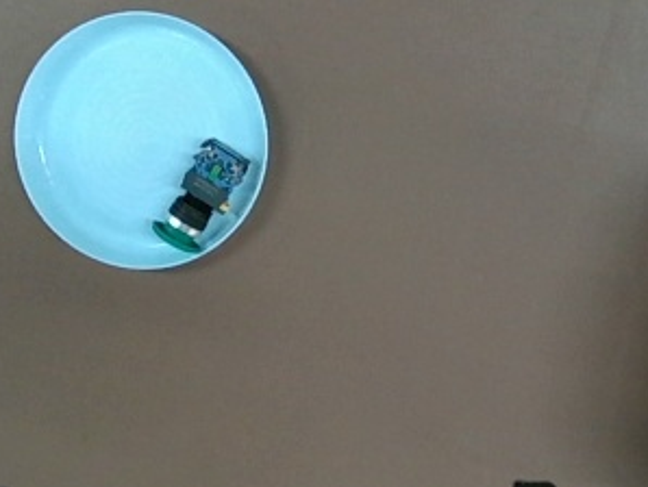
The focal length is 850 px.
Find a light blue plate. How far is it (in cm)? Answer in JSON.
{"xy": [122, 101], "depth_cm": 61.5}
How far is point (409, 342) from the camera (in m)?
0.62
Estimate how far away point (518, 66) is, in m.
0.59
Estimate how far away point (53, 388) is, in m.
0.65
